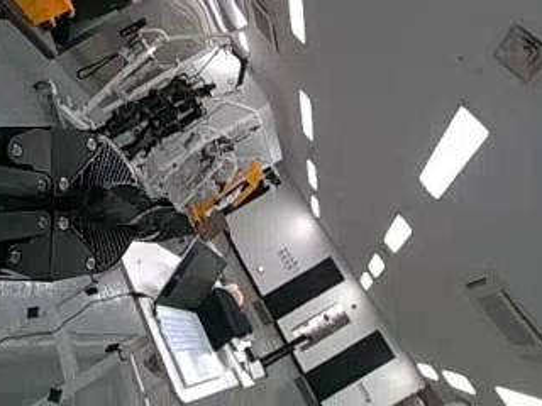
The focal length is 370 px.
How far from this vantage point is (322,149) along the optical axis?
633.1 cm

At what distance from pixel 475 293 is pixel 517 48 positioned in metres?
2.831

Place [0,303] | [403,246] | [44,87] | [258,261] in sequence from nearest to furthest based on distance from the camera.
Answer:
[0,303], [44,87], [403,246], [258,261]

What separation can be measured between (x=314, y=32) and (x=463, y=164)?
7.596ft

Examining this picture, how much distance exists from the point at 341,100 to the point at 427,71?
1.828m

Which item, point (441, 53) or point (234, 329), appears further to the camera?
point (441, 53)

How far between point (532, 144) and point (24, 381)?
289.2 centimetres

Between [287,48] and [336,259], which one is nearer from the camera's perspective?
[287,48]

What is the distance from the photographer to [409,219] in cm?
467.3

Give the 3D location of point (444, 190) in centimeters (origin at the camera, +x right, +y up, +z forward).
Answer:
(155.2, 11.4, 337.2)

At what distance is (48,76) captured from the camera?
3.644m

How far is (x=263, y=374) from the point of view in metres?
1.853

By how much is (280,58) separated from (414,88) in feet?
10.386

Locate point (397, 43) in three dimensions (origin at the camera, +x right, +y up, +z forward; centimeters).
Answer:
(98.4, 125.4, 291.3)

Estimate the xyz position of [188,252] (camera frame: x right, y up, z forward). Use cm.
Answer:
(-25.1, -15.2, 111.0)

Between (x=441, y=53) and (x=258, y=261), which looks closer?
(x=441, y=53)

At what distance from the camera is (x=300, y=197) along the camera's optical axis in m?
8.806

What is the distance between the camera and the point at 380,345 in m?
8.668

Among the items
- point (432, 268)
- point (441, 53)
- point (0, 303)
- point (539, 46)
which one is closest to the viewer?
point (0, 303)

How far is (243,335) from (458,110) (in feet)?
7.214

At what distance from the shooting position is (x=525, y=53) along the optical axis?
195.2 centimetres

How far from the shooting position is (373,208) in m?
5.659

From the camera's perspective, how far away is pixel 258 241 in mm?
8618
